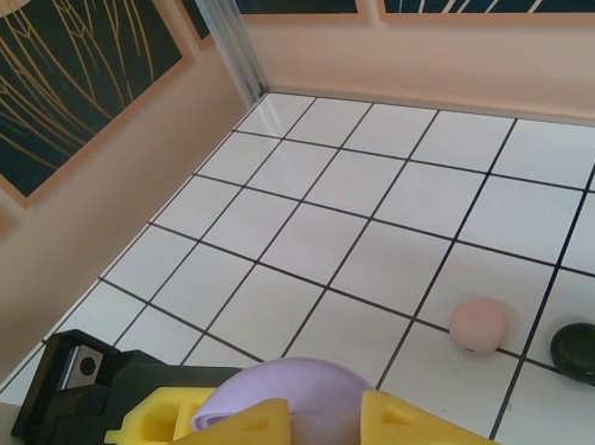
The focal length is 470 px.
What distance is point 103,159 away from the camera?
66.8cm

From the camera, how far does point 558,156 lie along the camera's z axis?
1.662 ft

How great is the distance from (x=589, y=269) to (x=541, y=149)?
168 millimetres

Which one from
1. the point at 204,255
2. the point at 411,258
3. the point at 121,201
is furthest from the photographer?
the point at 121,201

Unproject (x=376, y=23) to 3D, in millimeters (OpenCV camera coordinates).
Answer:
(105, -263, 629)

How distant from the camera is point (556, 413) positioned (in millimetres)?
341

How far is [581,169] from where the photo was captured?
48.4cm

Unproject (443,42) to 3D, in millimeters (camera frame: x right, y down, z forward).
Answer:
(184, -226, 593)

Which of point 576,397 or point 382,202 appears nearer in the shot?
point 576,397

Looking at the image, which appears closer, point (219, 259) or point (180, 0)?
point (219, 259)

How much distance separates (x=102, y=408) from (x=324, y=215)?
0.448 meters

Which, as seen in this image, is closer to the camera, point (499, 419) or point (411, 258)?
point (499, 419)

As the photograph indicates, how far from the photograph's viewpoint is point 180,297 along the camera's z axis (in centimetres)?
55.2

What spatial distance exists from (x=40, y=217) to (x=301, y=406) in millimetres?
622

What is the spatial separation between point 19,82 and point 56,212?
16.4 cm

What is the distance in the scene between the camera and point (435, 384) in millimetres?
387

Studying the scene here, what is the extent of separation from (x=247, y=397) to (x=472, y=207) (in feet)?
1.477

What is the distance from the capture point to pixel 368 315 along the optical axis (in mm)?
454

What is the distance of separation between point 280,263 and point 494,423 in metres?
0.278

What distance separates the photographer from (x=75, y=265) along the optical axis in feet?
2.156

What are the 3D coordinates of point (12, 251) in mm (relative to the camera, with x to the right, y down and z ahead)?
(-358, 37, 596)

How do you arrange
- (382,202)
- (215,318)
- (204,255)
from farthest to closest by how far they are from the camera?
(204,255) → (382,202) → (215,318)

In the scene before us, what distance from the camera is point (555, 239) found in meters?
0.441
